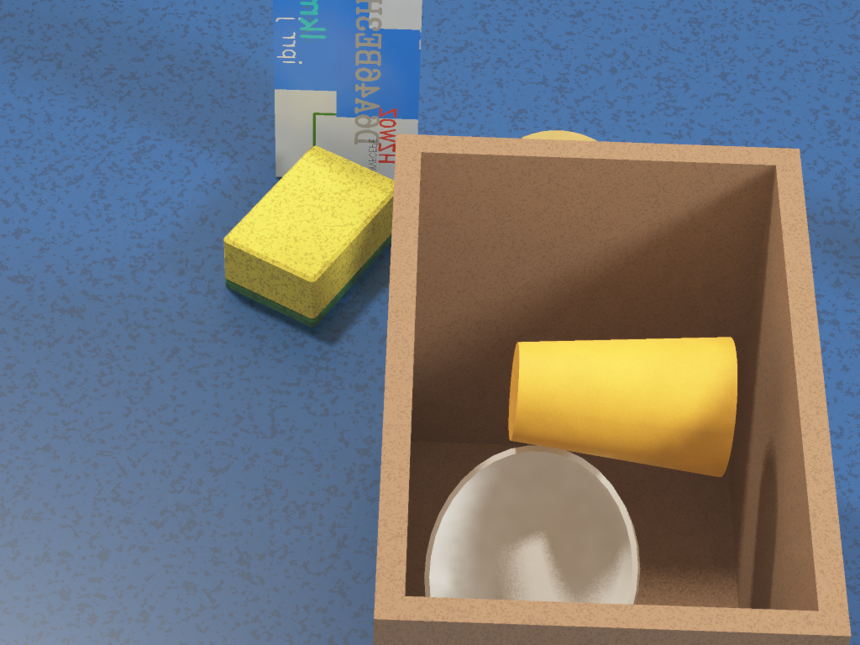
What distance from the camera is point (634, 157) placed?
4.339 feet

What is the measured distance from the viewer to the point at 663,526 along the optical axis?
1.442 meters

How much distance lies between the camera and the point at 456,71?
169.5 cm

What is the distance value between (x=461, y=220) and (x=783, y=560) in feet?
0.804

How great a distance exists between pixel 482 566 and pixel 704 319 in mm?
187

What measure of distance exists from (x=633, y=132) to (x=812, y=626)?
1.934ft

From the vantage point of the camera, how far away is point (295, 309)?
153.5 cm

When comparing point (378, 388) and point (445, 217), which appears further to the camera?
point (378, 388)

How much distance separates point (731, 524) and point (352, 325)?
0.253 meters

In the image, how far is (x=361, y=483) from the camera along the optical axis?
1460mm

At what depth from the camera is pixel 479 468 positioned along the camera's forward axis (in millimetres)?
1308

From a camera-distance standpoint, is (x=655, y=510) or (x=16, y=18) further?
(x=16, y=18)

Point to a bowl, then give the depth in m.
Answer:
(534, 533), 1.315 m

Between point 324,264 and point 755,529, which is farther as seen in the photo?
point 324,264

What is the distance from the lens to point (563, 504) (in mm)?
1306

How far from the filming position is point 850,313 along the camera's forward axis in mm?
1559

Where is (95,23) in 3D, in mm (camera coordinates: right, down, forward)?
(-214, -191, 1717)

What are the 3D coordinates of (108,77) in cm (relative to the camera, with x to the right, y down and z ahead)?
(-20.1, -15.3, 168.2)
